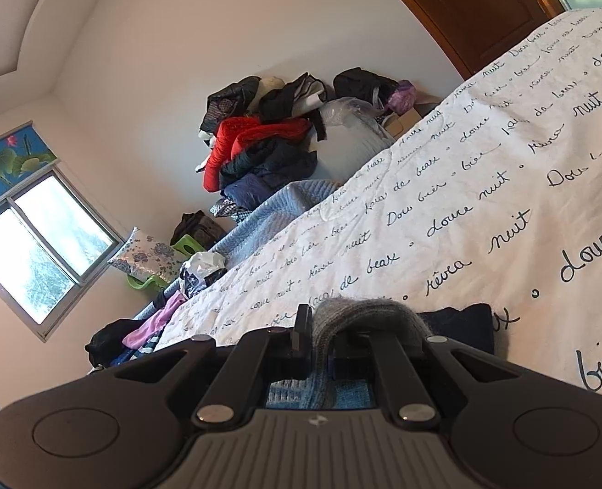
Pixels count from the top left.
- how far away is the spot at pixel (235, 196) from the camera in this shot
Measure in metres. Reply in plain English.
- It's about 1.86 m away.
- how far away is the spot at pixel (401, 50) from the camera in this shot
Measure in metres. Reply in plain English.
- It's about 1.94 m away.
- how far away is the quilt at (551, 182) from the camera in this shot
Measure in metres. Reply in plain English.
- It's about 0.20 m away.
